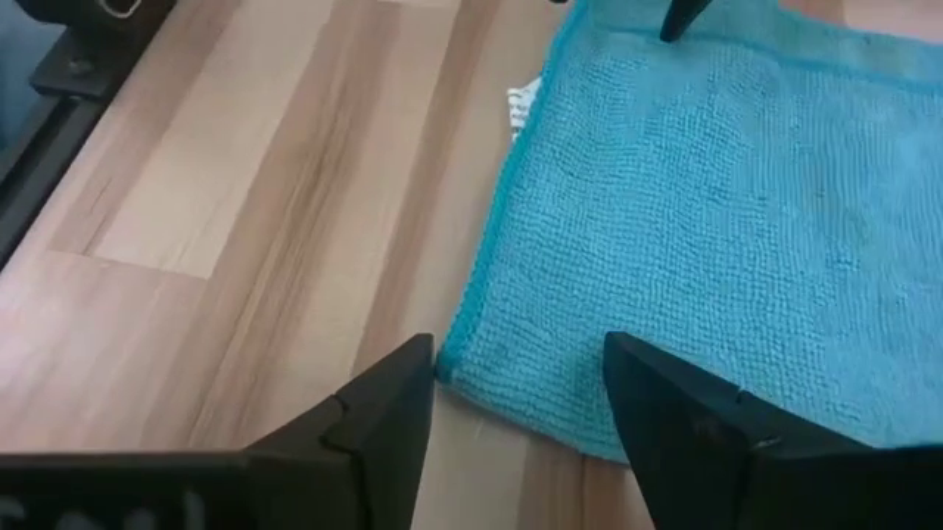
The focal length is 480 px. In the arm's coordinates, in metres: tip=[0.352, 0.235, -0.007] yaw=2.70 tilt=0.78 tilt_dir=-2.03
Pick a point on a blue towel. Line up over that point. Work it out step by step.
Blue towel: at (715, 220)
Where the gripper would land: (516, 353)
Error right in the picture ≈ 0.055 m
Error up in the picture ≈ 0.036 m
Picture right, in the arm's axes = (cos(yaw), sin(yaw)) = (cos(2.70), sin(2.70)) = (-0.904, 0.427)
Picture up, in the arm's axes = (-sin(yaw), cos(yaw)) = (-0.427, -0.904)
Move = error right × picture right + error up × picture up = 0.055 × (-0.904, 0.427) + 0.036 × (-0.427, -0.904) = (-0.065, -0.009) m
Target = tip + move = (0.352, 0.235) + (-0.065, -0.009) = (0.287, 0.226) m
Length of the move = √((-0.065)² + (-0.009)²) = 0.066 m
Already lined up (within 0.02 m)? 0.066 ≥ 0.02, so no
